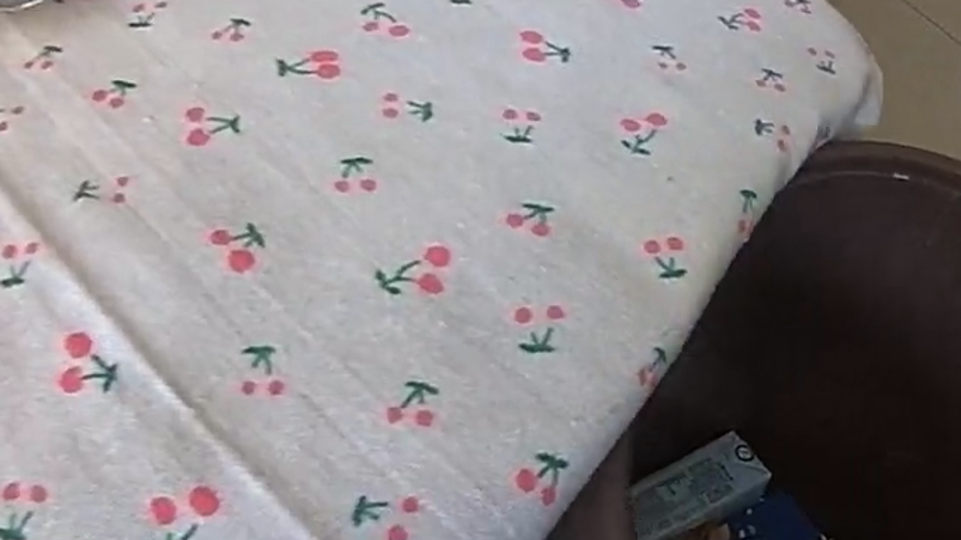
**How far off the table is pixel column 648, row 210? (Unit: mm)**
0

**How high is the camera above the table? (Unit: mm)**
158

